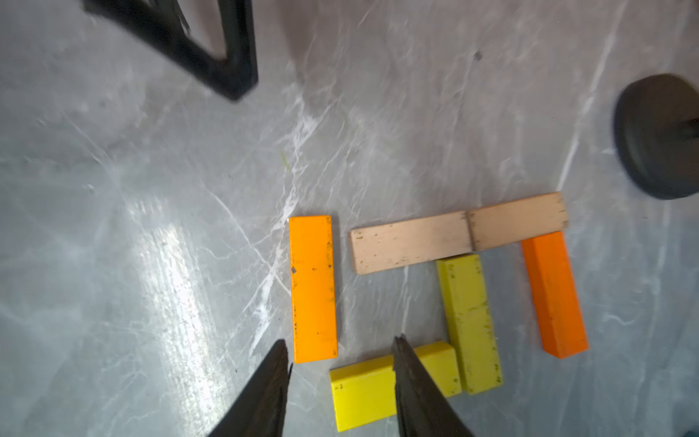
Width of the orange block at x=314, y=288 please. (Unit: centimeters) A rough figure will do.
3 cm.

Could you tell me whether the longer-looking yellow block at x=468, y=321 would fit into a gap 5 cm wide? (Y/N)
Y.

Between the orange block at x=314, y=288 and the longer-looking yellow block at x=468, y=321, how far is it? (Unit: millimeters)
116 mm.

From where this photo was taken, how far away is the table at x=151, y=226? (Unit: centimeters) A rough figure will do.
16 cm.

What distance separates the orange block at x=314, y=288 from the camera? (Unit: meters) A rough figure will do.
0.16 m.

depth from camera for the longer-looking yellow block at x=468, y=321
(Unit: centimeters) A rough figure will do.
18 cm.

